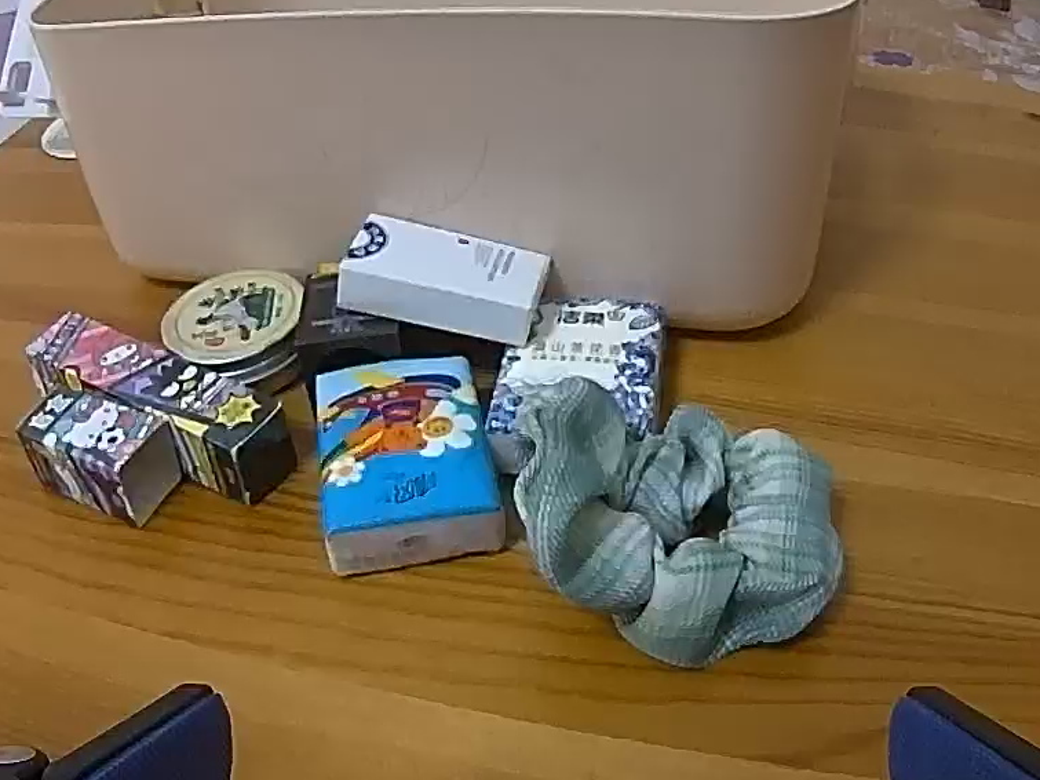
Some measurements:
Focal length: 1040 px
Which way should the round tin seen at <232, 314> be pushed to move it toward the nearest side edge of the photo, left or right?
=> Left.
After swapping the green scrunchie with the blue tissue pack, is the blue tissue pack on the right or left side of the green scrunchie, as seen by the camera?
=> Right.
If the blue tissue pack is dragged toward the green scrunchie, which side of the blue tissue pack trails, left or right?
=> Left.
